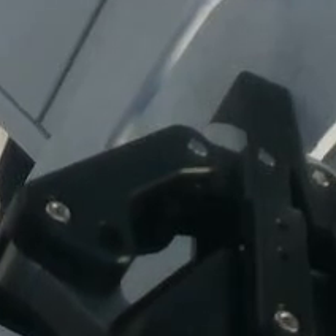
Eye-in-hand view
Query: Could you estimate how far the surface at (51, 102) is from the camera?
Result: Around 18.7 in
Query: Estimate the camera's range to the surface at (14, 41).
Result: Around 18.7 in
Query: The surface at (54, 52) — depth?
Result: Around 18.3 in
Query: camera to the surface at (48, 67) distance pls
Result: Around 18.5 in
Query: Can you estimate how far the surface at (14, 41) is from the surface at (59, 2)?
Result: Around 1.4 in
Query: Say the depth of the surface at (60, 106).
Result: Around 18.5 in
